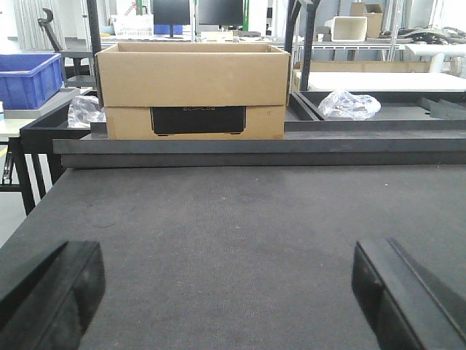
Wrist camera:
What's the range from the camera to the plastic bag at (340, 103)? Measure in meters. Roughly 1.66 m.
What's the range from the camera to the cardboard box at (146, 76)? Measure in meters. Roughly 0.85 m.
I'd like the real length of the cardboard box at (146, 76), please. Measure in meters. Roughly 0.45 m.
